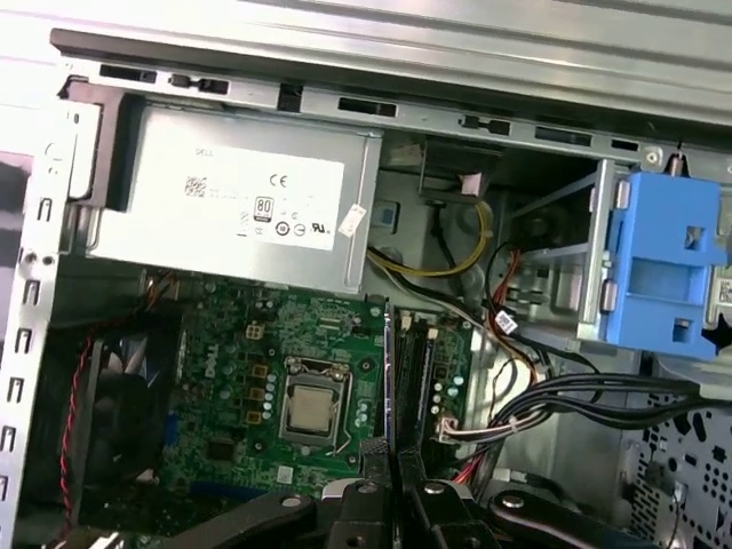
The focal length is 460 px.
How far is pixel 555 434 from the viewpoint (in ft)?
1.235

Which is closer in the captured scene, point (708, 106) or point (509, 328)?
point (708, 106)

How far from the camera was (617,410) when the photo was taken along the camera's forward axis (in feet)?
0.852

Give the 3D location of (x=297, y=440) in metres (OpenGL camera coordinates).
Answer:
(-0.051, -0.125, -0.351)

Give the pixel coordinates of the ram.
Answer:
(391, 378)

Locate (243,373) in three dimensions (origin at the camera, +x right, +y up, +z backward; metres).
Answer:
(-0.095, -0.074, -0.357)

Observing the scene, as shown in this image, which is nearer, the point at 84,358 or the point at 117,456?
the point at 84,358

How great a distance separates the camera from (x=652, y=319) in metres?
0.204

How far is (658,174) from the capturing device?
8.10 inches

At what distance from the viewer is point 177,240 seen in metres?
0.218

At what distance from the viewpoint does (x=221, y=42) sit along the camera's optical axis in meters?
0.203

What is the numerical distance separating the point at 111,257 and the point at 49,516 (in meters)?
0.133

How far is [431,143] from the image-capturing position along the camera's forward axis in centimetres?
21.7

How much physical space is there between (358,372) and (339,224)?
172 millimetres

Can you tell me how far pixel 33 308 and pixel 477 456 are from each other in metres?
0.269

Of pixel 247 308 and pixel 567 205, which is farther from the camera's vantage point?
pixel 247 308

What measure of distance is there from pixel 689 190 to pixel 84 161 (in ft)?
0.906

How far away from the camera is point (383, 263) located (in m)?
0.342
